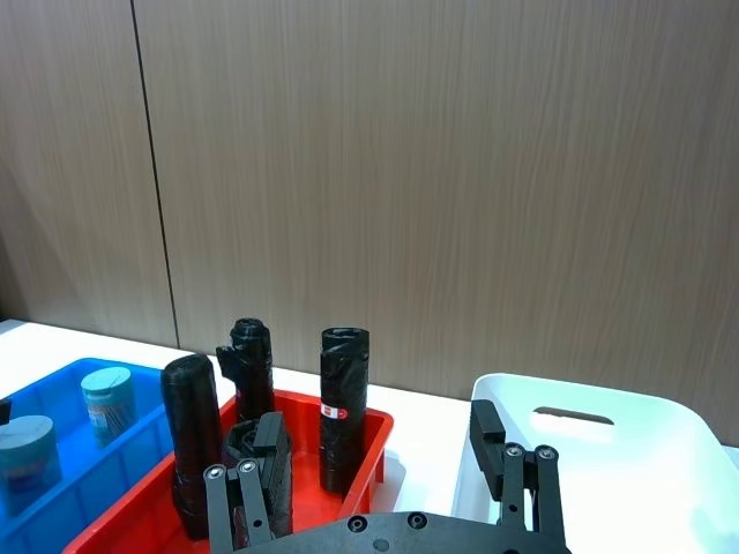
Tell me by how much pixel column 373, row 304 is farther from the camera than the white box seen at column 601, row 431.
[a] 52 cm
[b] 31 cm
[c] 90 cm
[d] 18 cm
d
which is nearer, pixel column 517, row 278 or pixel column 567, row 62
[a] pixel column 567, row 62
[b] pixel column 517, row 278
a
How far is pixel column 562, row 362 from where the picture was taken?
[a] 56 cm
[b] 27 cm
a
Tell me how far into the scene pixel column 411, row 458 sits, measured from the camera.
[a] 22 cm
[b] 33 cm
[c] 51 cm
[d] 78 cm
c
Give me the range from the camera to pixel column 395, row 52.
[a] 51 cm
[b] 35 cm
a
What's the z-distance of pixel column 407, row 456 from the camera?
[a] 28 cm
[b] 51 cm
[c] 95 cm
b
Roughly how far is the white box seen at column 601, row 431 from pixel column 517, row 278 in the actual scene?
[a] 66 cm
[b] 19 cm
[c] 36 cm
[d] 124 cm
b
